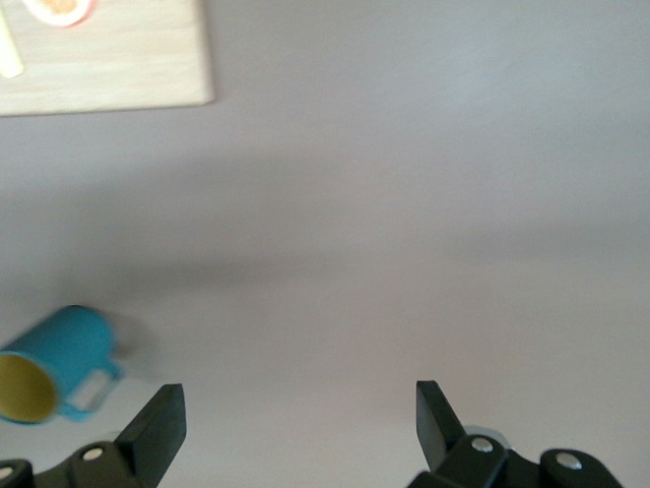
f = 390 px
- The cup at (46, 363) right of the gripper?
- no
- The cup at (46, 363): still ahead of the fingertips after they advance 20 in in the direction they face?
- no
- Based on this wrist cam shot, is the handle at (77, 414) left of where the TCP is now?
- yes
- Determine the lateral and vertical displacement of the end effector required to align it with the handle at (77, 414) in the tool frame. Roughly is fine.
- Shift 10 in to the left and 6 in down.
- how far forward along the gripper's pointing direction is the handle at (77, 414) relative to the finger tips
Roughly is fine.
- 9 in along the approach axis.
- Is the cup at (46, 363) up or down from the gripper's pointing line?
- In the tool frame, the vertical direction toward the cup at (46, 363) is down.
